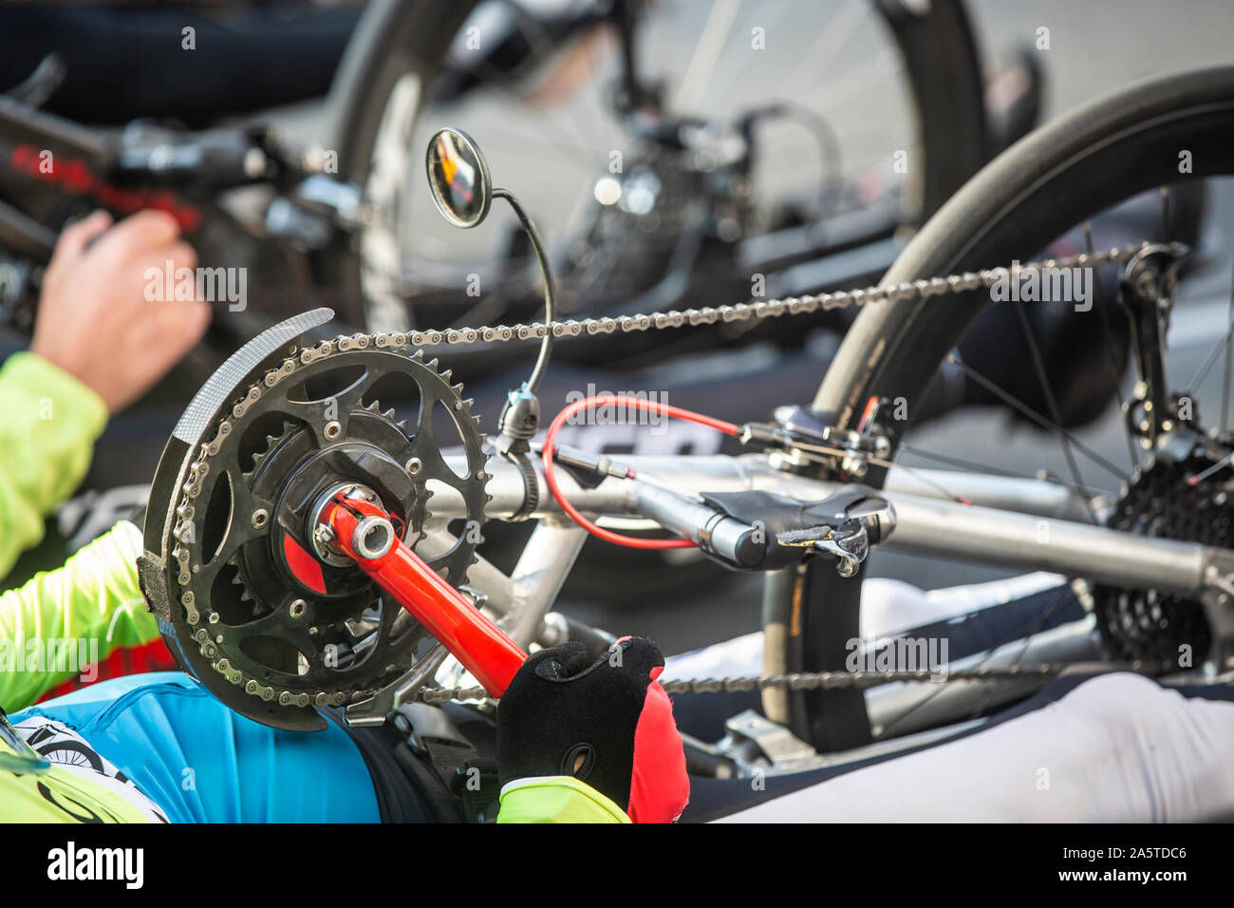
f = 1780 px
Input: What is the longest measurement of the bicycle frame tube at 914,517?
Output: 520 mm.
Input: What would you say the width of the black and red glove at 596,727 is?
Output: 111 mm.
